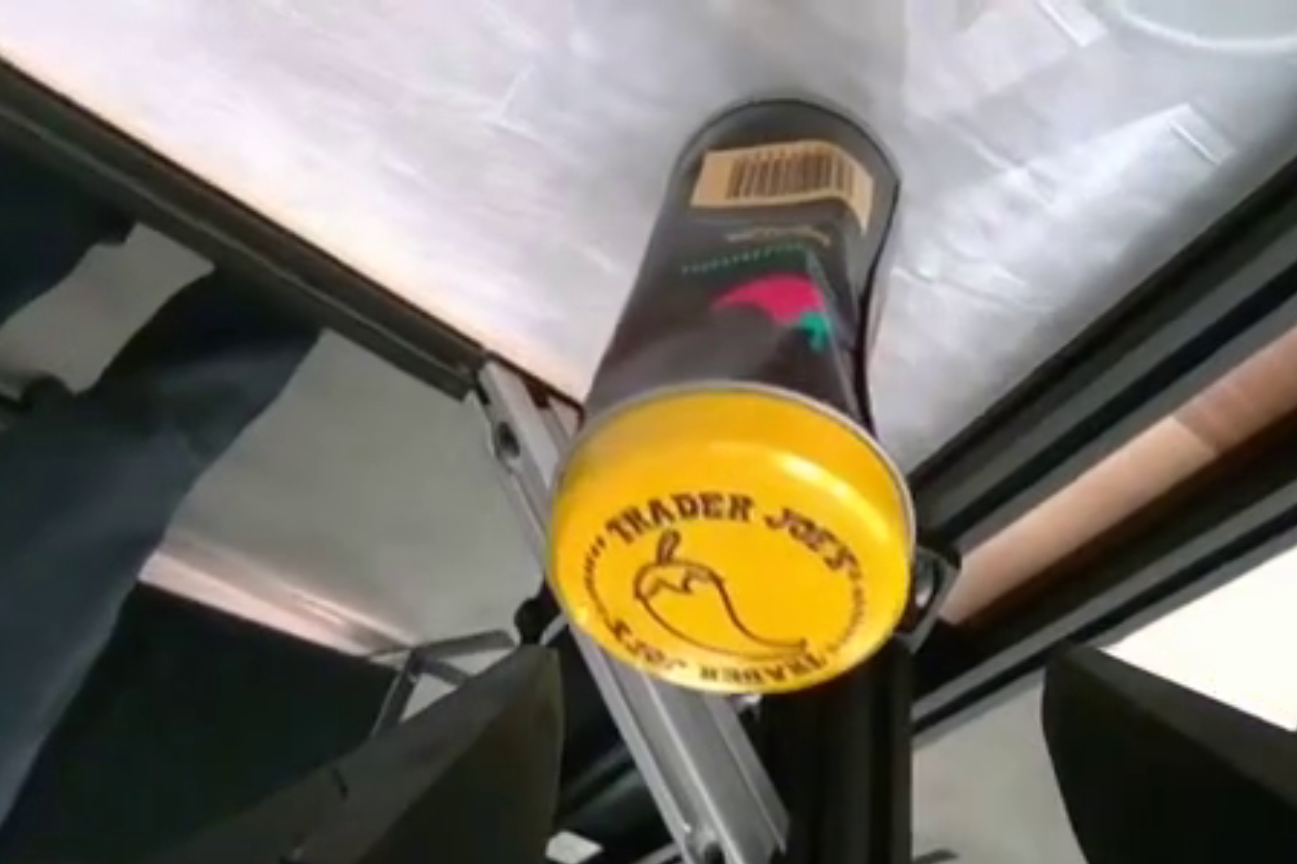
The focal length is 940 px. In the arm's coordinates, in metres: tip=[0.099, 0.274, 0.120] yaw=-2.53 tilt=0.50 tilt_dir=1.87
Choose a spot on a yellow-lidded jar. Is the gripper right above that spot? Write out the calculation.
Yellow-lidded jar: pixel (729, 434)
Going straight down, the gripper lands at: (830, 560)
Offset right in the image ≈ -0.014 m
Offset up in the image ≈ 0.017 m
Image right, in the arm's axes = (cos(yaw), sin(yaw)) = (cos(-2.53), sin(-2.53)) = (-0.819, -0.574)
Image up, in the arm's axes = (-sin(yaw), cos(yaw)) = (0.574, -0.819)
Move = offset right * image right + offset up * image up = -0.014 * (-0.819, -0.574) + 0.017 * (0.574, -0.819) = (0.021, -0.006) m
Goal = tip + move = (0.099, 0.274) + (0.021, -0.006) = (0.120, 0.268) m
Distance to move = sqrt(0.021^2 + (-0.006)^2) = 0.022 m
Lined up (within 0.02 m)? 0.022 >= 0.02, so no
